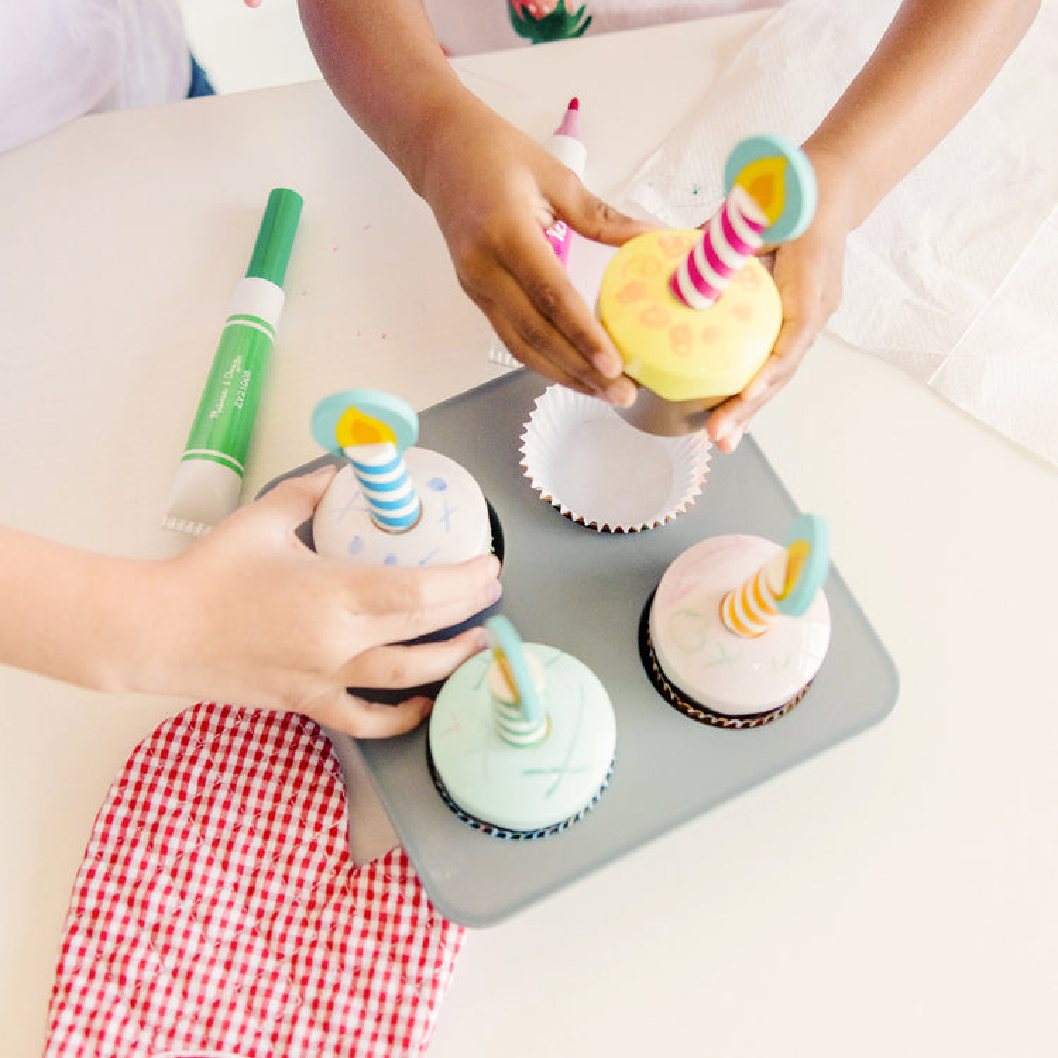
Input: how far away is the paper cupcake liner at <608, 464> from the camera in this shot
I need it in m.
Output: 0.418
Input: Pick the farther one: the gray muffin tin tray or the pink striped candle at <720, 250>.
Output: gray muffin tin tray
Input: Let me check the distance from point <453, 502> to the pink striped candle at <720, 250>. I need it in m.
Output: 0.109
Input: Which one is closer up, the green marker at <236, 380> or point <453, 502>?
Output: point <453, 502>
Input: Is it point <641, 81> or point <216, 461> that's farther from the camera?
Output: point <641, 81>
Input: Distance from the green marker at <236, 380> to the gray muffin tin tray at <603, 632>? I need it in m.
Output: 0.150
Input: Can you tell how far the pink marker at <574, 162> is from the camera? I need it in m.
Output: 0.455
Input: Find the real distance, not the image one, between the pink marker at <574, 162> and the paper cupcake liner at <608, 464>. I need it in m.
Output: 0.116
